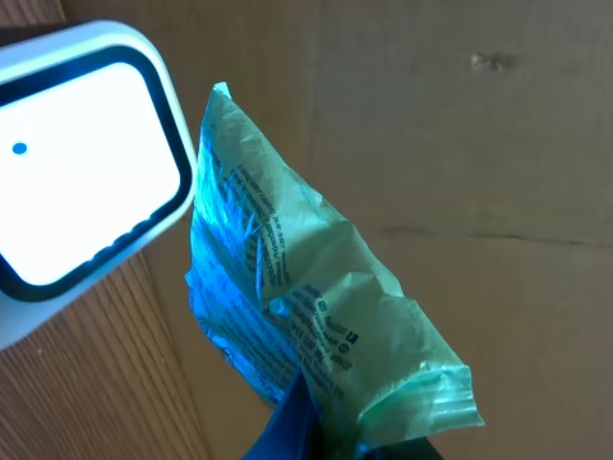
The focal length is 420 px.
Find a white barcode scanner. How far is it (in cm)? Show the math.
Position in the image: (67, 164)
Edges: (66, 28), (66, 304)
Apparent size = 304 − 28 = 276 px
Actual size ≈ 9.7 cm
Distance from the camera = focal length × actual size ÷ apparent size = 420 × 9.7 ÷ 276 = 14.8 cm
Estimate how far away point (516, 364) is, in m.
0.283
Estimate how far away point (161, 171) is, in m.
0.177
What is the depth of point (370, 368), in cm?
6.9
